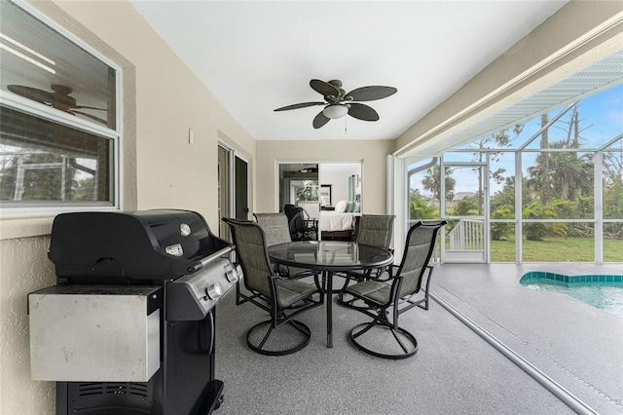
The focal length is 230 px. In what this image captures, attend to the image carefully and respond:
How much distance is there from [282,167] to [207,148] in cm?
254

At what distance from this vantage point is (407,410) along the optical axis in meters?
1.36

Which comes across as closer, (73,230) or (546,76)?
(73,230)

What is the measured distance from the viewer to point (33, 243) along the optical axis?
3.34 feet

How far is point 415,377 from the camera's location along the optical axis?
162cm

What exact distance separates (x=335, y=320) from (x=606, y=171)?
20.9ft

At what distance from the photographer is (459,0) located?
152cm

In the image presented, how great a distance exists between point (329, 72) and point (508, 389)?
2903mm

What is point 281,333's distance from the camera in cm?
215

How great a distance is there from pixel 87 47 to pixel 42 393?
1.79m

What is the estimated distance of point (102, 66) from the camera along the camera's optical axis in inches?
58.8

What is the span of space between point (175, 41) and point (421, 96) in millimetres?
2686

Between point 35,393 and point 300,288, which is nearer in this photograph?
point 35,393

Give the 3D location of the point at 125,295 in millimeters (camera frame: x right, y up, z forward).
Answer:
(-665, -314, 835)

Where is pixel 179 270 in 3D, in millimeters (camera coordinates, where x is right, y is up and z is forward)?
(-508, -242, 901)

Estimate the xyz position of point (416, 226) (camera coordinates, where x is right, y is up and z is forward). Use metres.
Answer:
(0.78, -0.14, 1.74)

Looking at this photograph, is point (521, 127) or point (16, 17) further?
point (521, 127)

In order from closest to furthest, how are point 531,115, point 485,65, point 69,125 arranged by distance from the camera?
point 69,125 → point 485,65 → point 531,115

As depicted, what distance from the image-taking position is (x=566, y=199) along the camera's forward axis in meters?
5.05

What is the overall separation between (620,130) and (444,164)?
3.19 m

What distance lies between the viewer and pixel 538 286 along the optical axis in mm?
3873

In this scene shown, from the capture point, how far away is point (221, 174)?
3807 millimetres

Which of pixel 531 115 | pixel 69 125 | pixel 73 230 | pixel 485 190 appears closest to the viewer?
pixel 73 230
